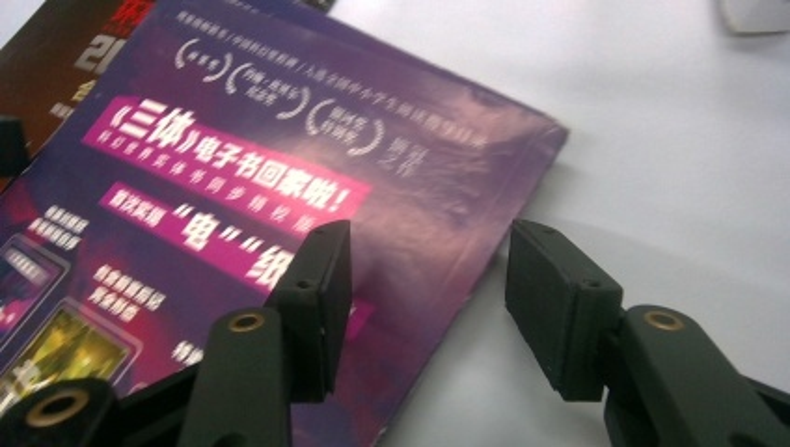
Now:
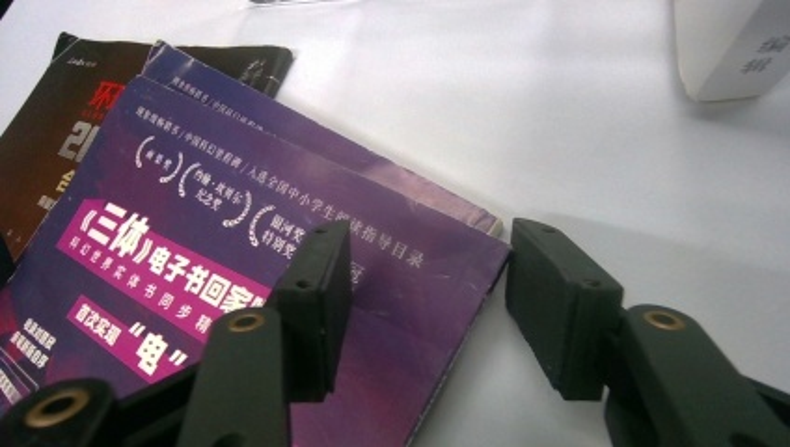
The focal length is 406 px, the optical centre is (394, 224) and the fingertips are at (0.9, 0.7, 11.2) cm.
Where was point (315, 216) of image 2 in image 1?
[377, 108]
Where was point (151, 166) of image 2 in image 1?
[194, 67]
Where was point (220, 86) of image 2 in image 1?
[272, 0]
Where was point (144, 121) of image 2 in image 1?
[186, 25]
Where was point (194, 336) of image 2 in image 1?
[247, 215]
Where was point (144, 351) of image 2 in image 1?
[191, 229]
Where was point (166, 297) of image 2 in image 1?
[216, 181]
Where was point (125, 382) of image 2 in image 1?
[168, 260]
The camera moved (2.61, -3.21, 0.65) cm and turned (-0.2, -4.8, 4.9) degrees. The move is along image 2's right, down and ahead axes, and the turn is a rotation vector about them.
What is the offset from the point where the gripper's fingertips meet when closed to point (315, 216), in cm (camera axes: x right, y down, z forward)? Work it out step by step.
Same point in image 1: (377, 108)
Lens distortion: small
With the camera's turn undone = (377, 108) rotated by (0.2, 4.8, -4.9) degrees = (401, 107)
Shift in y = 107 - 216 = -109 px
Pixels from centre = 107 - 224 = -117 px
Depth = (focal length * move down - pixels from centre * move ahead) / shift = (406 * (-3.21) - (-117) * 0.65) / (-109) = (-1303.26 - (-76.05)) / (-109) = -1227.21 / (-109) = 11.3 cm
Right of the camera = (x - centre x) * depth / focal length = (315 - 394) * 11.3 / 406 = -2.2 cm
Down from the camera = (y - centre y) * depth / focal length = (216 - 224) * 11.3 / 406 = -0.2 cm
From the fingertips = (right, down, depth) - fingertips = (-2.2, -0.2, 11.3) - (0.9, 0.7, 11.2) = (-3.1, -0.9, 0.1) cm
Is that point where the fingertips would close? maybe
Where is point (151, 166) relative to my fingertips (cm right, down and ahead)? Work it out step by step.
Same point in image 1: (194, 67)
Lens distortion: small
With the camera's turn undone = (194, 67) rotated by (0.2, 4.8, -4.9) degrees = (222, 87)
Shift in y = 87 - 166 = -79 px
Pixels from centre = 87 - 224 = -137 px
Depth = (focal length * move down - pixels from centre * move ahead) / shift = (406 * (-3.21) - (-137) * 0.65) / (-79) = (-1303.26 - (-89.05)) / (-79) = -1214.21 / (-79) = 15.4 cm
Right of the camera = (x - centre x) * depth / focal length = (151 - 394) * 15.4 / 406 = -9.2 cm
Down from the camera = (y - centre y) * depth / focal length = (166 - 224) * 15.4 / 406 = -2.2 cm
From the fingertips = (right, down, depth) - fingertips = (-9.2, -2.2, 15.4) - (0.9, 0.7, 11.2) = (-10.1, -2.9, 4.2) cm
Is that point where the fingertips would close? no
